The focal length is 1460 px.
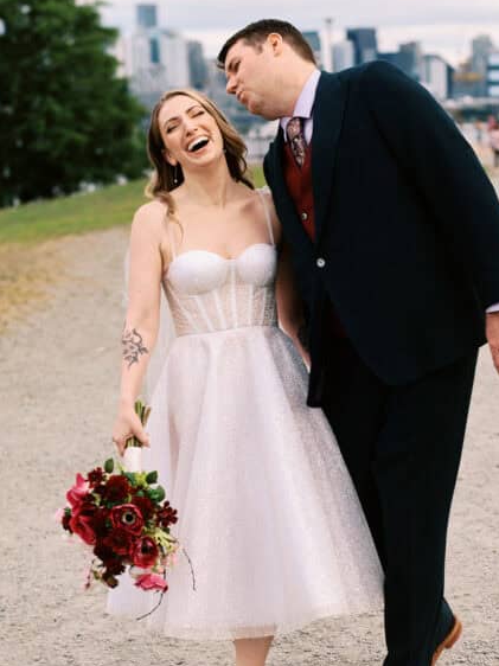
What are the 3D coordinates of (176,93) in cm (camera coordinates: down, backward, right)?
(-68, -420, -21)

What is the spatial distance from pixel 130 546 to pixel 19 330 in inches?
371

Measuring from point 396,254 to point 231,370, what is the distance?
22.8 inches

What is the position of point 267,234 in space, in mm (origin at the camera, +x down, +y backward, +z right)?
(-286, -4234, 52)

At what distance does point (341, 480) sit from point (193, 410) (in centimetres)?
47

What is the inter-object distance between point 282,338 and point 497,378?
18.0 feet

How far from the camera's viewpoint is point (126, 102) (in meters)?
50.8

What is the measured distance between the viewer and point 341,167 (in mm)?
3938

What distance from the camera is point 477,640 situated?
4.95 m

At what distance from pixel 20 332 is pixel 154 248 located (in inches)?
350

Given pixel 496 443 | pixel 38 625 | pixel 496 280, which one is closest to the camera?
pixel 496 280

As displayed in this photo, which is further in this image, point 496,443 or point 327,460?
point 496,443

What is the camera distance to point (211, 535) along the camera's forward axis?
4085 mm

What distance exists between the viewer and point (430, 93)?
13.2 ft

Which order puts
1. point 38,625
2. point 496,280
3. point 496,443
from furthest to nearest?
point 496,443
point 38,625
point 496,280

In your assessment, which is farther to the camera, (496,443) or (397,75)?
(496,443)

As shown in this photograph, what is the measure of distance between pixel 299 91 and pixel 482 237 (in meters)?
0.66

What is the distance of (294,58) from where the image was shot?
4.04m

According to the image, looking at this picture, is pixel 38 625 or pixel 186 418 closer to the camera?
pixel 186 418

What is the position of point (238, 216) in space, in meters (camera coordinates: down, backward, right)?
(-0.34, -4.22, -0.03)

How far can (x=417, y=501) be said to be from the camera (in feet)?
13.1

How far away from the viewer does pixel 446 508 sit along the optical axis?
404 cm

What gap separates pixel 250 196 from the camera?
4.28 meters
